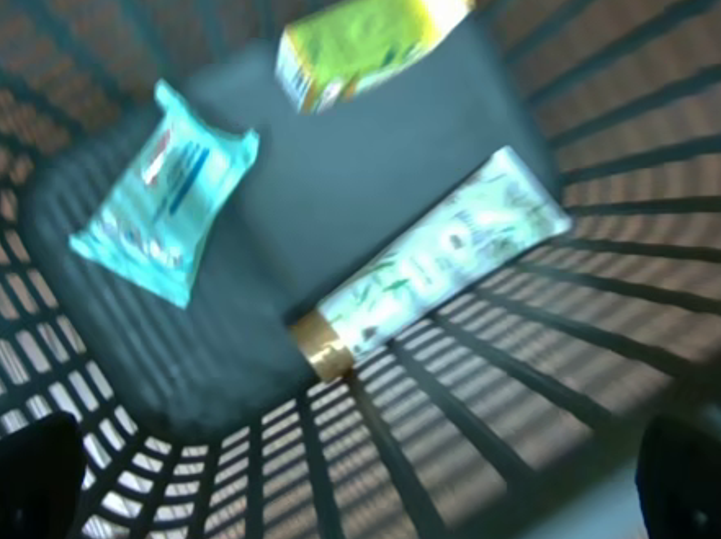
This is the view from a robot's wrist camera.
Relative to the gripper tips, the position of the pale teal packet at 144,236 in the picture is higher.
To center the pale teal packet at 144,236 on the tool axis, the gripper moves 14 cm left and 7 cm down.
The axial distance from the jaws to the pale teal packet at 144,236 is 25 cm.
